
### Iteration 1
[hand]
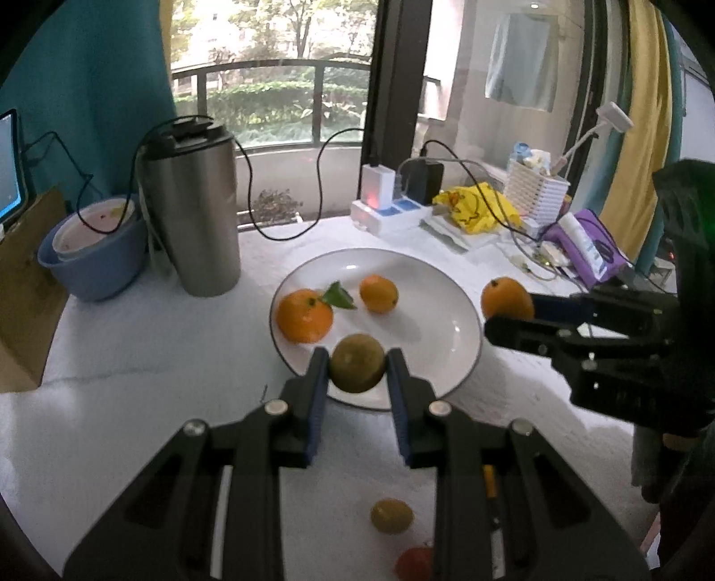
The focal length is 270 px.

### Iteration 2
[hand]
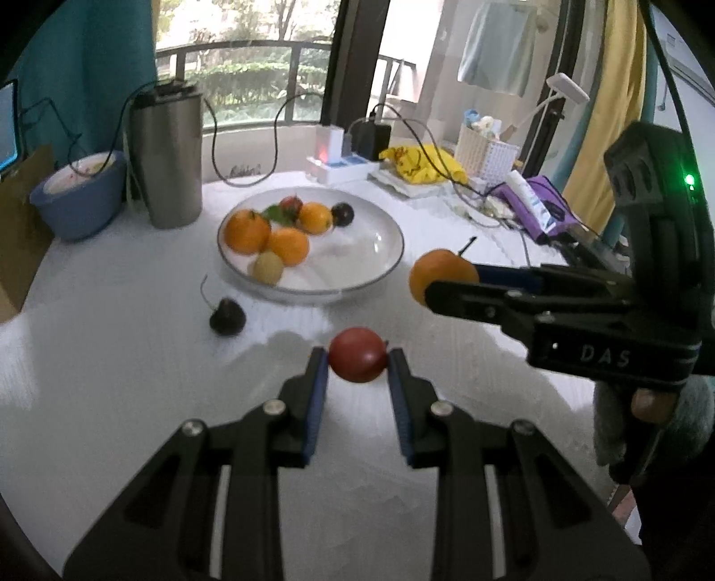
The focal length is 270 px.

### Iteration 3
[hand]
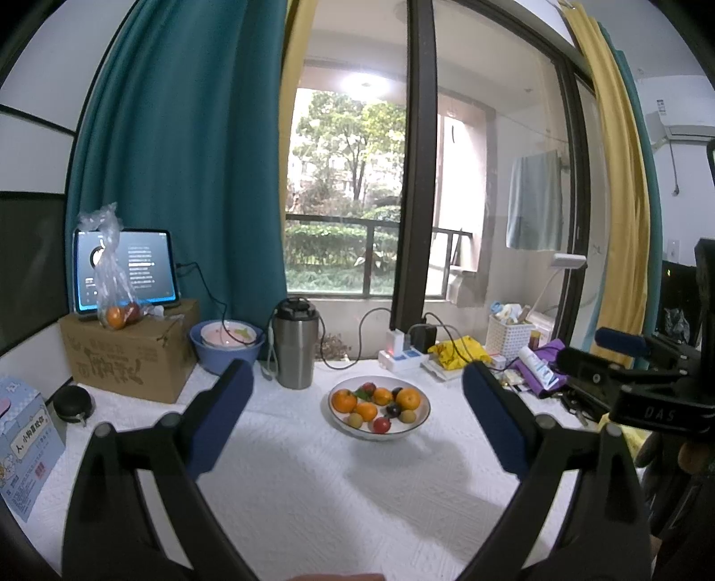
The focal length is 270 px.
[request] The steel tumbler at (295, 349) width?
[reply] ~9.0 centimeters
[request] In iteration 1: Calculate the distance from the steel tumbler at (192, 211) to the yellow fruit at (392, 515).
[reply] ~25.8 centimeters
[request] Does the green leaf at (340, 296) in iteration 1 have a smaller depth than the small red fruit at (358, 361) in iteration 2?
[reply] nope
